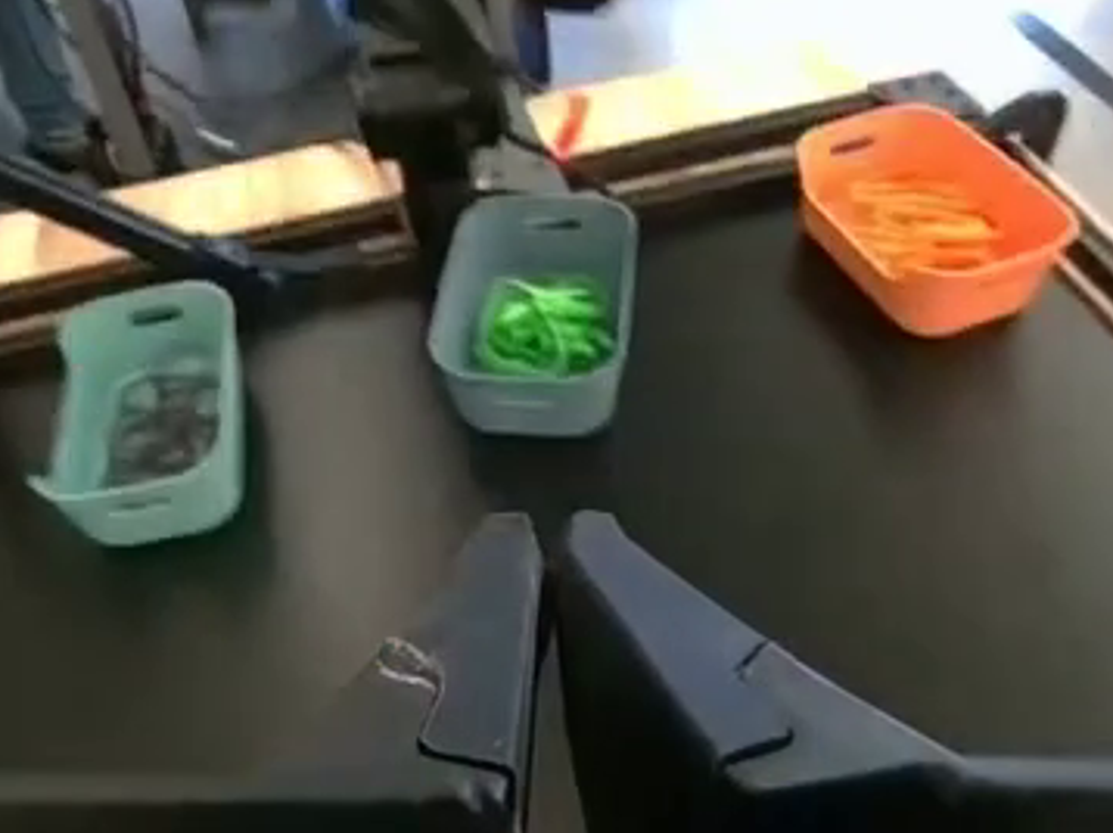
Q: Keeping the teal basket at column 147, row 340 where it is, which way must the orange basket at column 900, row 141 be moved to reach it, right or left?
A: Left.
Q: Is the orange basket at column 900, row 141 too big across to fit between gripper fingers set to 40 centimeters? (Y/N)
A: N.
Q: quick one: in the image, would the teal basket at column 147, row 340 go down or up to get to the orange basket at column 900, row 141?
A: Up.
